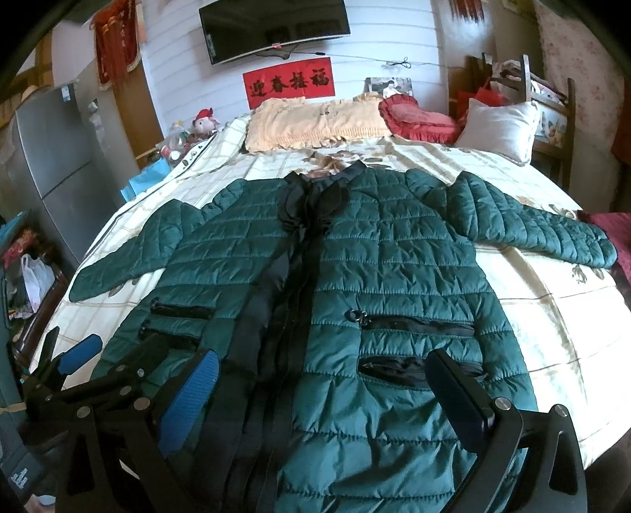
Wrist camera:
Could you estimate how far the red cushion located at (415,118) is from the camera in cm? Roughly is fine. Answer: 89 cm
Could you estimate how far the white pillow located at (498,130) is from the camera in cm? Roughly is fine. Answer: 65 cm
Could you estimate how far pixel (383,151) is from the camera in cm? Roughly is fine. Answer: 67 cm
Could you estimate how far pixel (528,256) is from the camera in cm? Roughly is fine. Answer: 27 cm
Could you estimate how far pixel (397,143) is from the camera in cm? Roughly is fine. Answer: 83 cm
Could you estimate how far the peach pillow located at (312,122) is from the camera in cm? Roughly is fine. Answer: 99 cm
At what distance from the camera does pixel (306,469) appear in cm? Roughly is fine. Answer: 12 cm
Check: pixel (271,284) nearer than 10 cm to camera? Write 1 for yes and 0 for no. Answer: 0
